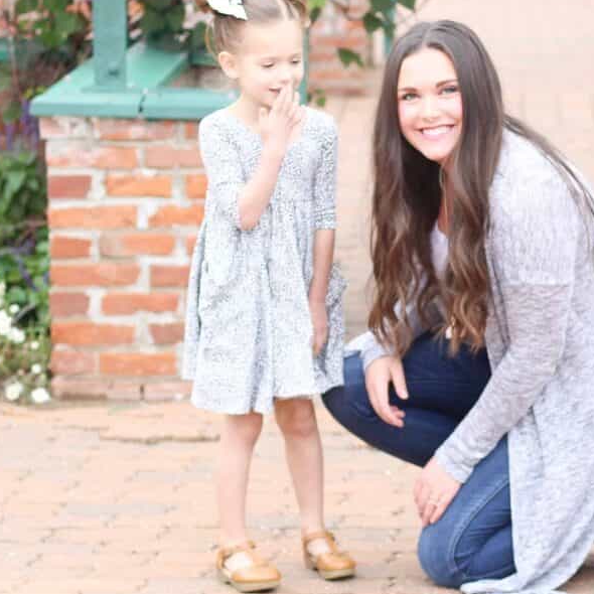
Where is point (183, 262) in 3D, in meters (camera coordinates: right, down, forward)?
(-0.33, -0.10, 9.63)

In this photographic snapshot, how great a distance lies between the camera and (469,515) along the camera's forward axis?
6.99 metres

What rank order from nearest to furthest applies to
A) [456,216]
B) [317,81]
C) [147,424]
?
[456,216] < [147,424] < [317,81]

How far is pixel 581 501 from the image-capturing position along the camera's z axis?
6.95 m

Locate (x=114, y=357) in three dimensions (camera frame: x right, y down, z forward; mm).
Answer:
(-534, 178, 9789)

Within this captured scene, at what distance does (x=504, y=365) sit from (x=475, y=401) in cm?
54

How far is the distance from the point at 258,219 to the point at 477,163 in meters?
0.53

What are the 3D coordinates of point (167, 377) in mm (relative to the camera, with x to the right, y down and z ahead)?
(-381, 236, 9849)

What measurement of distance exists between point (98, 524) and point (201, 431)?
4.28 ft

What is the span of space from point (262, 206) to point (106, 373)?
302cm

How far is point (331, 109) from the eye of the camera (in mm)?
18989

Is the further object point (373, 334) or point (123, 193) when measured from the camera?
point (123, 193)

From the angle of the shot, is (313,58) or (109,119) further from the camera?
(313,58)

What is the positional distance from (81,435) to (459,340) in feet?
8.06

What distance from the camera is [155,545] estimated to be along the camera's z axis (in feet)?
25.4

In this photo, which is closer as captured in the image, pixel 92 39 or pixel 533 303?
pixel 533 303

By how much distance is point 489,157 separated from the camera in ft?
21.9

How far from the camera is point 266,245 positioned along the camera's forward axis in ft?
23.0

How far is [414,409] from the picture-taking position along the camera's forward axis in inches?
290

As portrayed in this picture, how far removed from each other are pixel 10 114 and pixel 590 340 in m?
4.69

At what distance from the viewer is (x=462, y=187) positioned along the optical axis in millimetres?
6615

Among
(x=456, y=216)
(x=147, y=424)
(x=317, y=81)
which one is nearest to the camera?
(x=456, y=216)

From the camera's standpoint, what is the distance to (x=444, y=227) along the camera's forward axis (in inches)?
276
